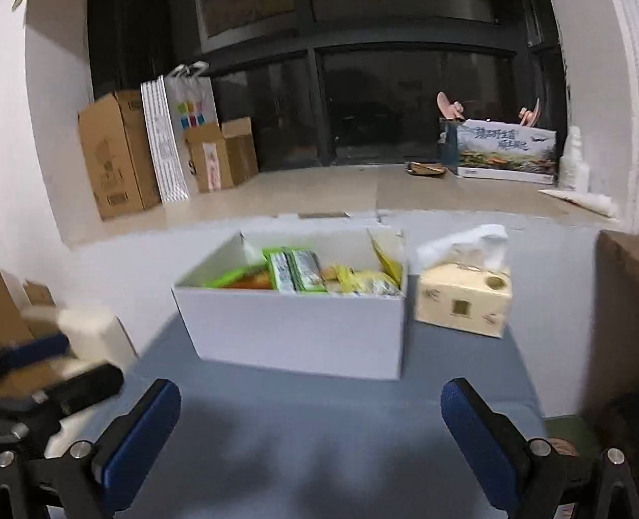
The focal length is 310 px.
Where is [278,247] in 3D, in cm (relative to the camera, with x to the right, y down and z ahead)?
(-7.0, -2.1, 53.7)

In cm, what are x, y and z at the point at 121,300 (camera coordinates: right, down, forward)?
(-56.3, 10.3, 76.2)

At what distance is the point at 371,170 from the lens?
35.44 inches

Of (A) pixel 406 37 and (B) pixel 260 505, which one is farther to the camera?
(A) pixel 406 37

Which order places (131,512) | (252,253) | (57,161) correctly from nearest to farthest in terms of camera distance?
(131,512)
(252,253)
(57,161)

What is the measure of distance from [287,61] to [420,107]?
1.542ft

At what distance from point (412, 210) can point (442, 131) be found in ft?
1.624

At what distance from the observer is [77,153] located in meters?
0.756

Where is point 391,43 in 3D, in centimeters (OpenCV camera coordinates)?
(23.5, -69.9, 81.5)

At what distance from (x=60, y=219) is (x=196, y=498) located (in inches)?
35.88

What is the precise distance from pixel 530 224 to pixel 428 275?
25.9 centimetres

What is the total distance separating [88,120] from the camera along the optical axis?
71.6 centimetres

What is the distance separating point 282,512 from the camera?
210mm

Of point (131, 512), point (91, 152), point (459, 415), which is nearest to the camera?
point (459, 415)

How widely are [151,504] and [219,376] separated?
7.82 inches

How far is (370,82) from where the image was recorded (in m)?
0.912

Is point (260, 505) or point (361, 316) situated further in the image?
point (361, 316)

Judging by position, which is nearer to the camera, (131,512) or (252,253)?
(131,512)

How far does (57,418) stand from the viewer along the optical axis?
0.282 feet

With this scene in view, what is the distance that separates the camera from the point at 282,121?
1025 mm

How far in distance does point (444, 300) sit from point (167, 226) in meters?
0.573

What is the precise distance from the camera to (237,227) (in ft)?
1.956

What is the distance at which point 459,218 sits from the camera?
1.656 feet
